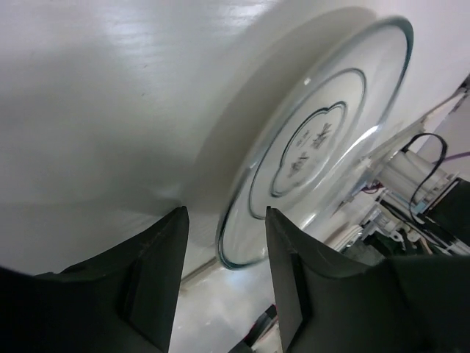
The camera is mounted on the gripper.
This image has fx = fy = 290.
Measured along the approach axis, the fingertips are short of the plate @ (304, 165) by six centimetres.
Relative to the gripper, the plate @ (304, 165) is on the right.
